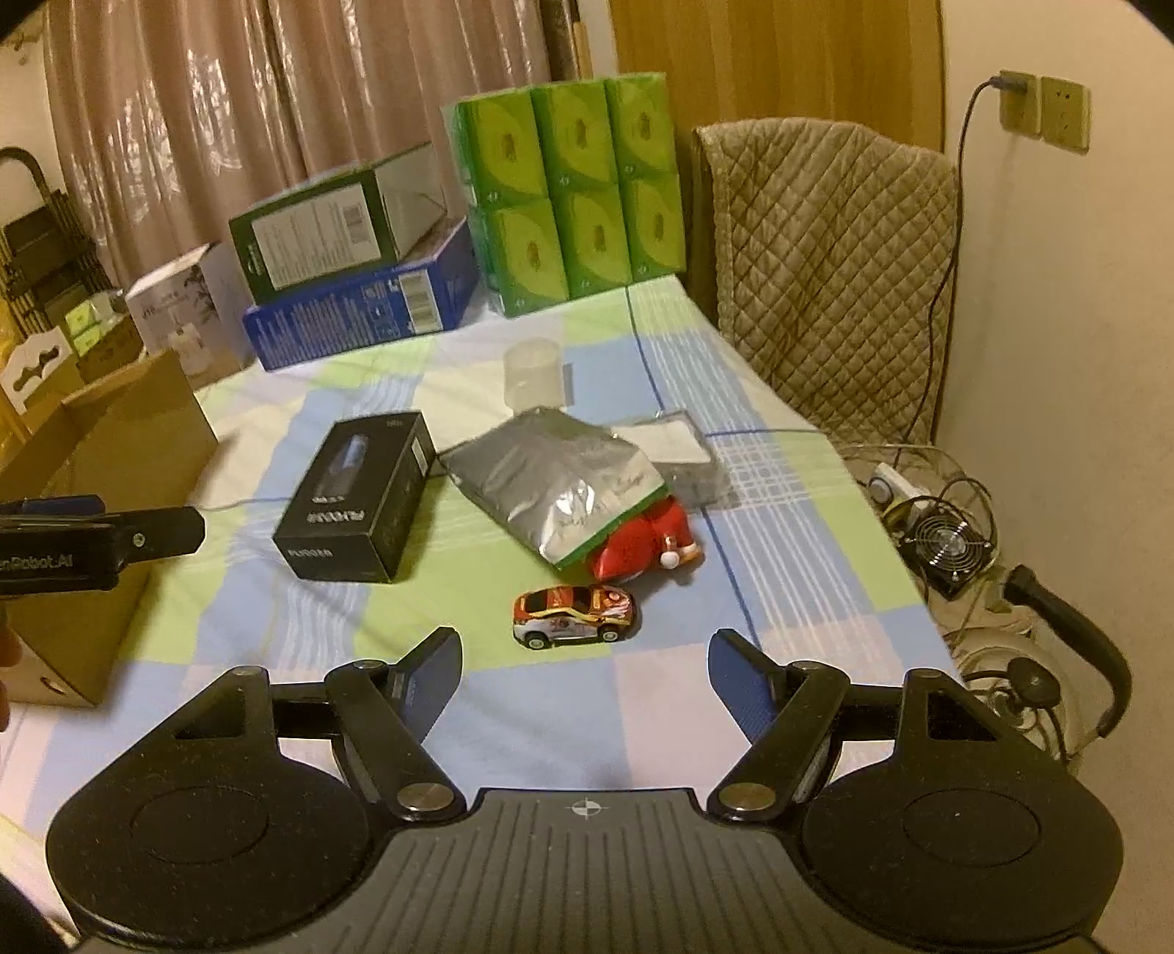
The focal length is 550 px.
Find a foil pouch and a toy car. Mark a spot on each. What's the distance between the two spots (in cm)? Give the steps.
Foil pouch: pixel (560, 481), depth ≈ 29.9 cm
Toy car: pixel (560, 614), depth ≈ 27.8 cm
Difference in the image plane ≈ 6.9 cm
Depth difference = 29.9 - 27.8 = 2.1 cm
Straight-line distance = sqrt(difference in the image plane^2 + depth difference^2) = sqrt(6.9^2 + 2.1^2) = 7.2 cm
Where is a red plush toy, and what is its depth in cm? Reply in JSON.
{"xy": [658, 534], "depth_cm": 30.0}
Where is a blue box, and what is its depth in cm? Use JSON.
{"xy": [417, 296], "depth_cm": 57.4}
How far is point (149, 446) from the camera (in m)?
0.384
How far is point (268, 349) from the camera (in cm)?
60.2
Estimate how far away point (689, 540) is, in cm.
31.1
